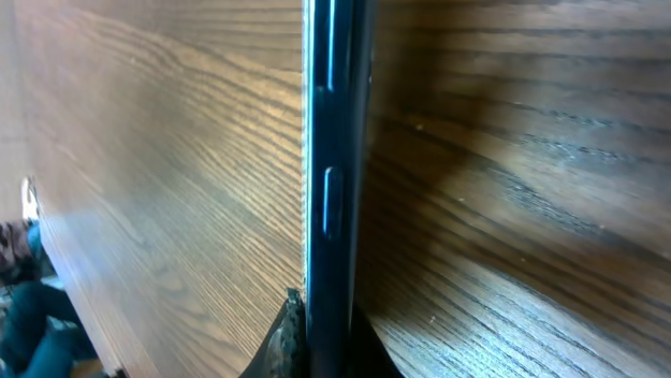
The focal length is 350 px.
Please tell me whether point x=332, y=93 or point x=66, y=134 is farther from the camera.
Point x=66, y=134
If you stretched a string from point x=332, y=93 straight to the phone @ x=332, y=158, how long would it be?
1 centimeter
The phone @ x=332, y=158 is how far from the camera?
6 centimeters
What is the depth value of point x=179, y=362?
27 centimeters
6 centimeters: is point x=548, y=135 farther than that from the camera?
Yes
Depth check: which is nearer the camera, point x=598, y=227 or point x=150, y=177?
Point x=598, y=227
